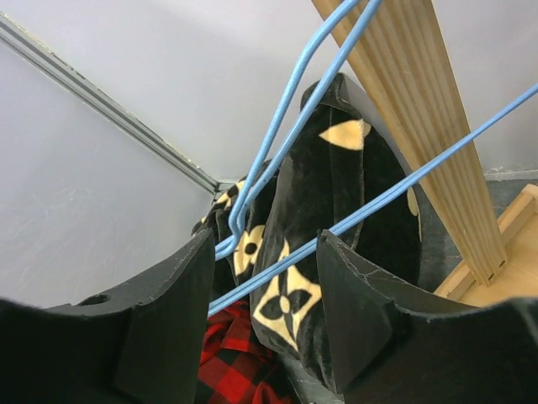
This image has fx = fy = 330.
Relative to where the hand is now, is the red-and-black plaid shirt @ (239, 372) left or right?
That's left.

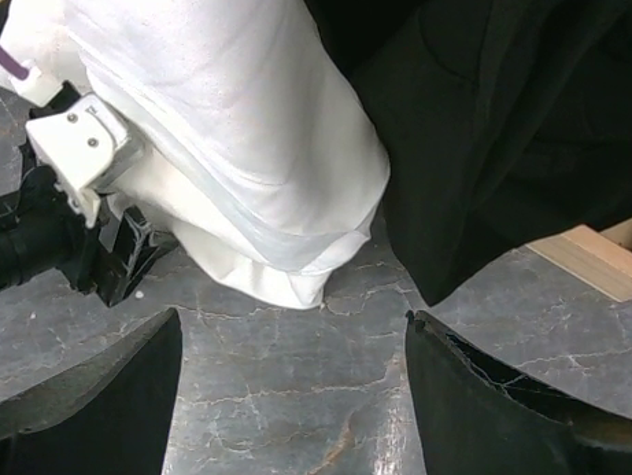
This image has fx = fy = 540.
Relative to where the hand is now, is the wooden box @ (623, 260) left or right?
That's right.

